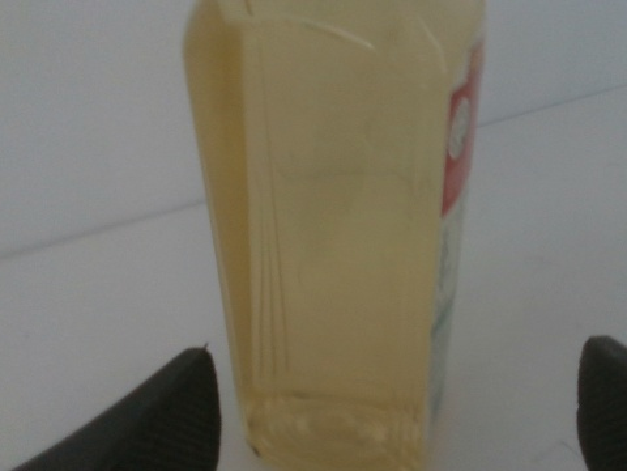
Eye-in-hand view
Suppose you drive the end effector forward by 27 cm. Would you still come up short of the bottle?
Nope.
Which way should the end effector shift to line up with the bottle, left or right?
Left.
